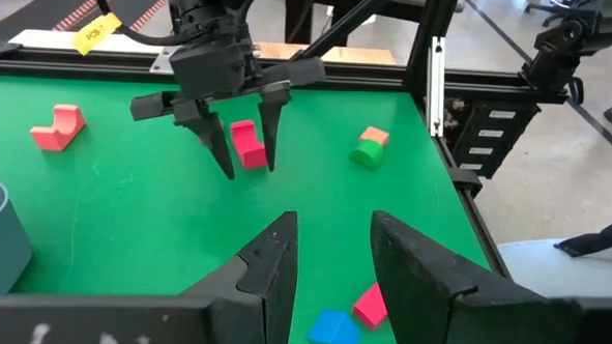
**Question:** Estimate, in the real 3D scene, the distance from the surface at (487, 245) to the pink block seen at (246, 144). (Unit: cm) Digits only.
**Answer:** 30.7

**Question:** Range to the pink block seen at (246, 144)? (Unit: cm) Digits only.
**Answer:** 43.0

**Question:** Is the camera more than 60 centimetres away from the surface at (3, 274)?
**Answer:** no

**Question:** How far is the surface at (255, 86) from where the picture was taken? (Unit: cm) Digits only.
**Answer:** 31.0

**Question:** Between the surface at (571, 127) and the surface at (161, 286), which is nearer the lens?
**Answer:** surface at (161, 286)

**Question:** Tell me if the surface at (431, 199) is farther away than the surface at (349, 263).
**Answer:** yes

**Question:** 53 centimetres — is the surface at (487, 245) closer than that to the camera?
**Answer:** yes

**Question:** distance the surface at (571, 127) and the surface at (349, 263)
(Unit: cm) Digits only.
**Answer:** 238.6

